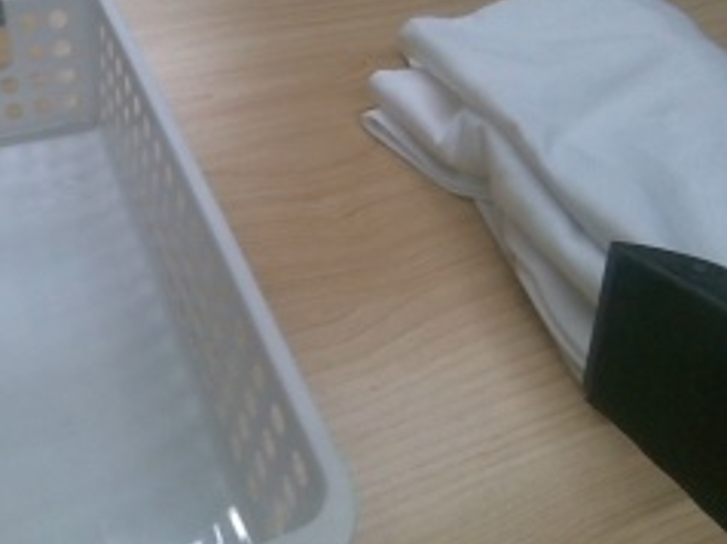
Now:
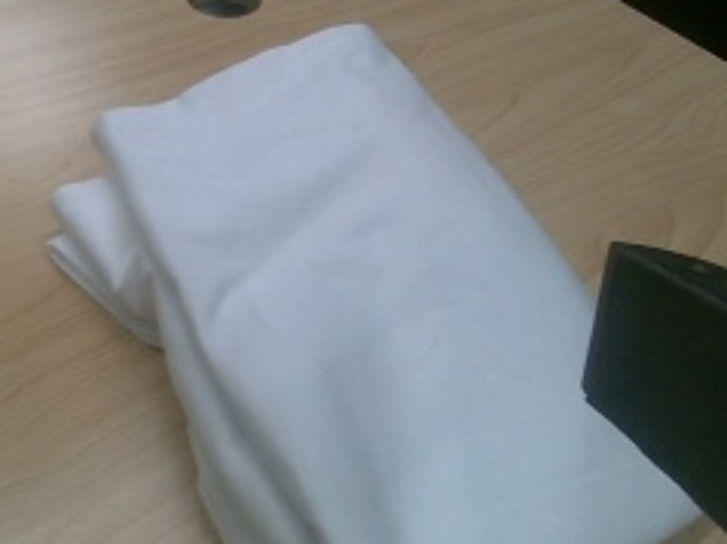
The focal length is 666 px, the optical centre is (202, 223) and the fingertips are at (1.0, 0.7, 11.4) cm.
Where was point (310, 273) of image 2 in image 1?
[619, 134]
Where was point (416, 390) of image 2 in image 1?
[716, 224]
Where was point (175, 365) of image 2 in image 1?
[509, 188]
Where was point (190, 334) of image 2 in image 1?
[527, 162]
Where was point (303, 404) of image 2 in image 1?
[634, 211]
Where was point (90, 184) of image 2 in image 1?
[401, 72]
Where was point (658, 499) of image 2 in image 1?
out of view
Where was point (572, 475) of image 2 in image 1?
out of view
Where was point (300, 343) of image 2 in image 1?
[621, 176]
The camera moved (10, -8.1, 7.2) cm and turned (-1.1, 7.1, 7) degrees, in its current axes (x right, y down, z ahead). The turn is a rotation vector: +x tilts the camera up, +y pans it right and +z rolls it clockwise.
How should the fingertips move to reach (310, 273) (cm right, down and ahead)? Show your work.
Same point in image 1: (619, 134)
Lens distortion: small
With the camera's turn undone = (619, 134) rotated by (1.1, -7.1, -7) degrees = (500, 85)
Shift in x = 500 - 310 = 190 px
Pixels from centre = 500 - 202 = 298 px
Depth = (focal length · move right - pixels from centre · move ahead) / shift = (666 · 10 - 298 · 7.2) / 190 = (6660 - 2145.6) / 190 = 4514.4 / 190 = 23.8 cm
Right of the camera = (x - centre x) · depth / focal length = (310 - 202) · 23.8 / 666 = 3.9 cm
Down from the camera = (y - centre y) · depth / focal length = (273 - 223) · 23.8 / 666 = 1.8 cm
Offset = (right, down, depth) - fingertips = (3.9, 1.8, 23.8) - (1.0, 0.7, 11.4) = (2.9, 1.1, 12.4) cm
If I closed now, would that point be between the fingertips? no
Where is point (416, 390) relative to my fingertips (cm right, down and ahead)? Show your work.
Same point in image 1: (716, 224)
Lens distortion: small
With the camera's turn undone = (716, 224) rotated by (1.1, -7.1, -7) degrees = (592, 159)
Shift in y = 159 - 390 = -231 px
Pixels from centre = 159 - 223 = -64 px
Depth = (focal length · move down - pixels from centre · move ahead) / shift = (666 · (-8.1) - (-64) · 7.2) / (-231) = (-5394.6 - (-460.8)) / (-231) = -4933.8 / (-231) = 21.4 cm
Right of the camera = (x - centre x) · depth / focal length = (416 - 202) · 21.4 / 666 = 6.9 cm
Down from the camera = (y - centre y) · depth / focal length = (390 - 223) · 21.4 / 666 = 5.4 cm
Offset = (right, down, depth) - fingertips = (6.9, 5.4, 21.4) - (1.0, 0.7, 11.4) = (5.9, 4.7, 10.0) cm
If I closed now, would that point be between the fingertips? no
